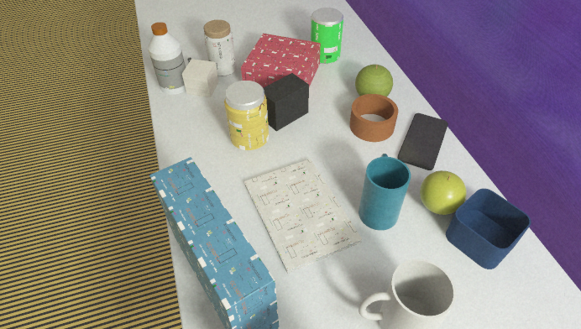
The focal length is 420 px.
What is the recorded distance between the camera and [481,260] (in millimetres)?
651

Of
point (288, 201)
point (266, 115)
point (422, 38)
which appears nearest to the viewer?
point (288, 201)

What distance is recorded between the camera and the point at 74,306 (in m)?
1.574

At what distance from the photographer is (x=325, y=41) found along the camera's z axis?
0.969 metres

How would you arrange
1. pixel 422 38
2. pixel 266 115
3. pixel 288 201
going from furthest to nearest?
pixel 422 38, pixel 266 115, pixel 288 201

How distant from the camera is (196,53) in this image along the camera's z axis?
105.4 centimetres

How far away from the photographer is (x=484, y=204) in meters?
0.708

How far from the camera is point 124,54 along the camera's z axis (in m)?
2.637

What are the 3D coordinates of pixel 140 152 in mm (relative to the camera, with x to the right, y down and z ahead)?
(-729, -59, 2085)

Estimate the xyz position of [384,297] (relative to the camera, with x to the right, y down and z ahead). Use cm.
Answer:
(11.8, 16.8, 53.0)

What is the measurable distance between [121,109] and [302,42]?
5.304 feet

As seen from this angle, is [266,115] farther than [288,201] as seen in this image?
Yes

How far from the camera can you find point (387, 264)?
66.5cm

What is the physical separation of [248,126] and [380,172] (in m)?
0.254

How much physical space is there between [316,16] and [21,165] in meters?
1.748

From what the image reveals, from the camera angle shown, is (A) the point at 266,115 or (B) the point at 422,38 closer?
(A) the point at 266,115

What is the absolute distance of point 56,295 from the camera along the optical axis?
5.266 feet

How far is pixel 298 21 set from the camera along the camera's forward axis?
1.150 meters

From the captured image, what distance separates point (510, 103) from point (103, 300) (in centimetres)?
149.6

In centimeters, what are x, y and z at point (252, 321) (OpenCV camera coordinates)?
(-4.6, 19.1, 51.7)

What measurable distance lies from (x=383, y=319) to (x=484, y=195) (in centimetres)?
27.9

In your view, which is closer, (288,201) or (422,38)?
(288,201)

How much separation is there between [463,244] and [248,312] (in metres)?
0.370
